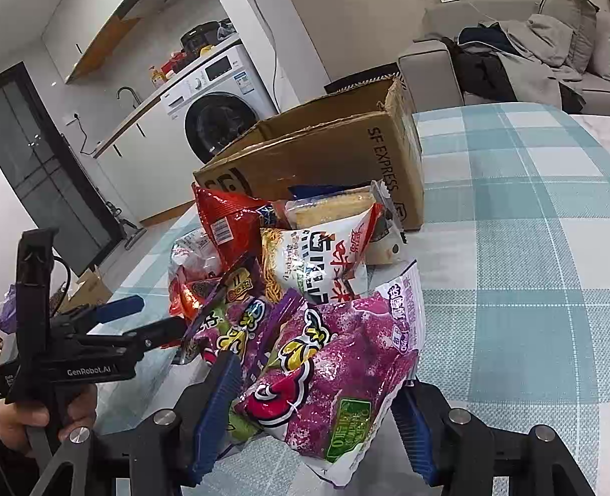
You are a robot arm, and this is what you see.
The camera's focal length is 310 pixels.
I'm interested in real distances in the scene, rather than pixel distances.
The estimated distance from pixel x=278, y=285 to pixel x=85, y=190 is 293.0 centimetres.
The estimated distance from pixel x=299, y=346 to pixel x=275, y=31 is 184.8 centimetres.
The estimated distance from pixel x=112, y=391 to pixel x=426, y=78 is 131.1 centimetres.
